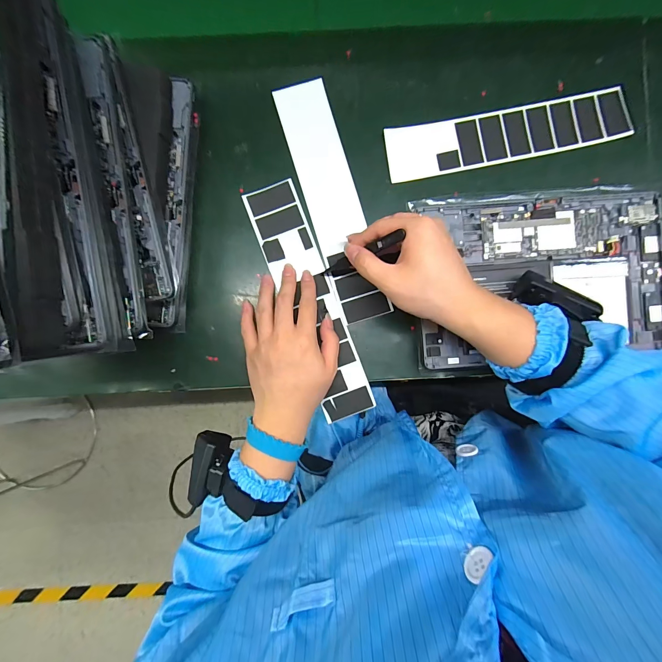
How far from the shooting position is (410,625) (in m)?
0.171

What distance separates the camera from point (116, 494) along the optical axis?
106.0 centimetres

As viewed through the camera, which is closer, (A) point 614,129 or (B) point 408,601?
(B) point 408,601

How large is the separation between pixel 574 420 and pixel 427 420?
0.156 meters

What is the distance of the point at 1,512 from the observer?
1.034 m

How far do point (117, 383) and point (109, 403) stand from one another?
910mm

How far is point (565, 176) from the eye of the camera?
1.193 ft

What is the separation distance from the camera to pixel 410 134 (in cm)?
35.4

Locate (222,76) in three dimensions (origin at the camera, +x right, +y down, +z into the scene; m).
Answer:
(-0.121, -0.283, 0.359)

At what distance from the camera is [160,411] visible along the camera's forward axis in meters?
1.098

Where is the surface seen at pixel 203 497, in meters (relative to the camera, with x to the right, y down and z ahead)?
(-0.133, 0.172, 0.334)

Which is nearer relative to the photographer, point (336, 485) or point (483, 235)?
point (336, 485)

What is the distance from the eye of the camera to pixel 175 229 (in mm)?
331

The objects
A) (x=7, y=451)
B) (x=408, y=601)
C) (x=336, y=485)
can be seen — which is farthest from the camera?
(x=7, y=451)

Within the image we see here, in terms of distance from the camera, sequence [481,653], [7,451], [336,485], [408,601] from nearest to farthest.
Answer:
[481,653], [408,601], [336,485], [7,451]

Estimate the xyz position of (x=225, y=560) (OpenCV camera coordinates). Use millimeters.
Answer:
(-99, 215, 301)

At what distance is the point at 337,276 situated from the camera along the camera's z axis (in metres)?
0.357

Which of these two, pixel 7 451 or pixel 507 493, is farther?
pixel 7 451

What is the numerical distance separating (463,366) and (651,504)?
160 mm

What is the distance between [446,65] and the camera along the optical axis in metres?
0.356

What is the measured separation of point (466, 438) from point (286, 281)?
24.9 cm

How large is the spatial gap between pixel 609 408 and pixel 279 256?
0.330 meters

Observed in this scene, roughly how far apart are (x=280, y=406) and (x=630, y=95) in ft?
1.657
